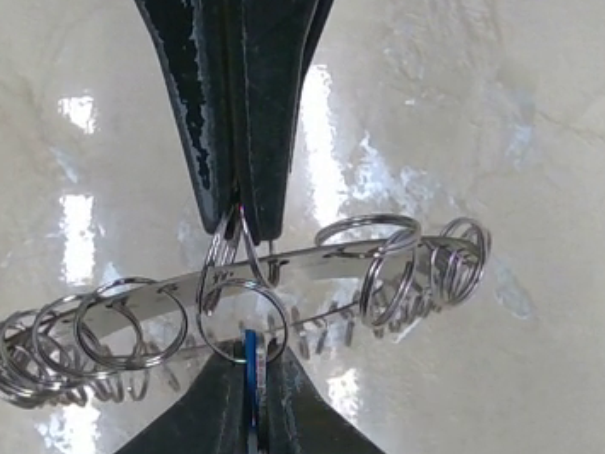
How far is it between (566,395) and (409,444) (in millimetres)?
76

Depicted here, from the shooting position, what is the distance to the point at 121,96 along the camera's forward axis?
34.0 cm

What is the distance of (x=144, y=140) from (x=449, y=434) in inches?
7.96

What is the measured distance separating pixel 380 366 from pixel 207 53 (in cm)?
23.7

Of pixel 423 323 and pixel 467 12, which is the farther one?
pixel 467 12

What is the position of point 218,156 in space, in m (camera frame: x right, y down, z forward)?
(-0.013, -0.011, 0.108)

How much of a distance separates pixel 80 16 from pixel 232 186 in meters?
0.280

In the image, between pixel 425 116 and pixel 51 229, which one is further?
pixel 425 116

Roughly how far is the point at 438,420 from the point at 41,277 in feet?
0.647

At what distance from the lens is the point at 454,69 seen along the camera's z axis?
1.159ft

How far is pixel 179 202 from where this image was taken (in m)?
0.326

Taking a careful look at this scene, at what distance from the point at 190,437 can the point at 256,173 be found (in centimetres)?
4.4

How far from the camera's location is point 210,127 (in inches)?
4.10

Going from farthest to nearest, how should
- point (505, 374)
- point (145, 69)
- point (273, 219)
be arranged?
point (145, 69)
point (505, 374)
point (273, 219)

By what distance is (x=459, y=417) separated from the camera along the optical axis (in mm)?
304

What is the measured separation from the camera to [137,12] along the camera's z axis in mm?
354

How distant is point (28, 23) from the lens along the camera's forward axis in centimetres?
34.9

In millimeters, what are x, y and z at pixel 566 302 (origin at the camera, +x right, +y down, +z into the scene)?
(124, 36, 322)

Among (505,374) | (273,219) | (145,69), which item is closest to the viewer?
(273,219)

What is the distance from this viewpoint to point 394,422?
30.2 centimetres

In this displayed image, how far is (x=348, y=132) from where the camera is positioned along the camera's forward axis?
0.341 m

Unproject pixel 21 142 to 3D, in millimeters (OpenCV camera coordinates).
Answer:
(-141, -42, 331)
